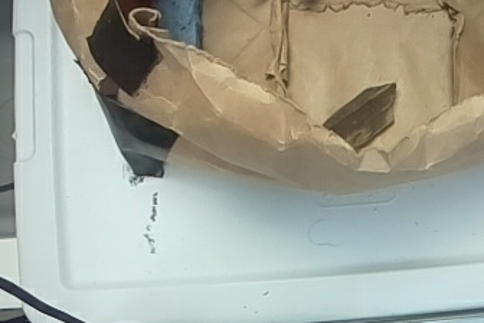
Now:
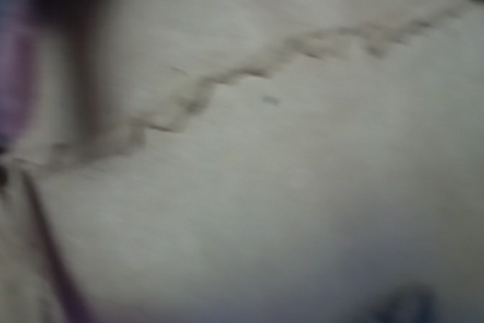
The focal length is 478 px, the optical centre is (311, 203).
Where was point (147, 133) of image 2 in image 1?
[328, 9]
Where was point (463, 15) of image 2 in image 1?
[437, 11]
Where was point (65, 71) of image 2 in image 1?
out of view
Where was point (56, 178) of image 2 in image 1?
[296, 10]
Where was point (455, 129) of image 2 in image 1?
[422, 44]
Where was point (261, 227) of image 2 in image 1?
[350, 50]
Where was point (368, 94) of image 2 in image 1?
[399, 24]
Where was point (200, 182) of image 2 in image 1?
[337, 30]
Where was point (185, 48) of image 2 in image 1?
out of view
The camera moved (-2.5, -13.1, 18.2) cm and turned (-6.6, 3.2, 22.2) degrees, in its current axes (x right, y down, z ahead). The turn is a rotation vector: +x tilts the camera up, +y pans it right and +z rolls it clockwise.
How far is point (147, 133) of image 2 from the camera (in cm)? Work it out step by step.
In image 1: (328, 9)
Lens distortion: small
With the camera's turn undone = (328, 9) rotated by (6.6, -3.2, -22.2) degrees = (212, -44)
Shift in y = -44 - 133 = -177 px
Pixels from centre = -44 - 203 = -247 px
Depth = (focal length * move down - pixels from centre * move ahead) / shift = (478 * (-13.1) - (-247) * 18.2) / (-177) = (-6261.8 - (-4495.4)) / (-177) = -1766.4 / (-177) = 10.0 cm
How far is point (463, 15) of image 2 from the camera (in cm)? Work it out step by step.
In image 1: (437, 11)
Lens distortion: small
With the camera's turn undone = (437, 11) rotated by (6.6, -3.2, -22.2) degrees = (320, -84)
Shift in x = 320 - 463 = -143 px
Pixels from centre = 320 - 311 = 9 px
Depth = (focal length * move right - pixels from centre * move ahead) / shift = (478 * (-2.5) - 9 * 18.2) / (-143) = (-1195 - 163.8) / (-143) = -1358.8 / (-143) = 9.5 cm
